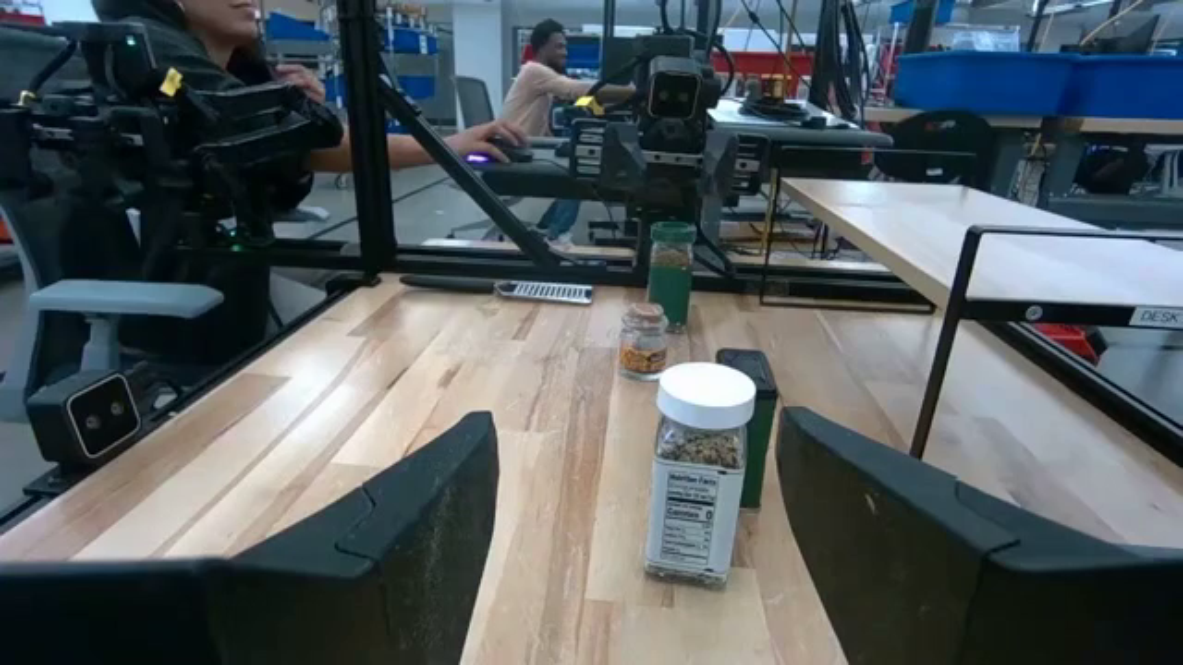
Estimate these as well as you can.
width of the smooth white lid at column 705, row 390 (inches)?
1.7
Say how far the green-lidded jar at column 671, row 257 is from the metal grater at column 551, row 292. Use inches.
7.4
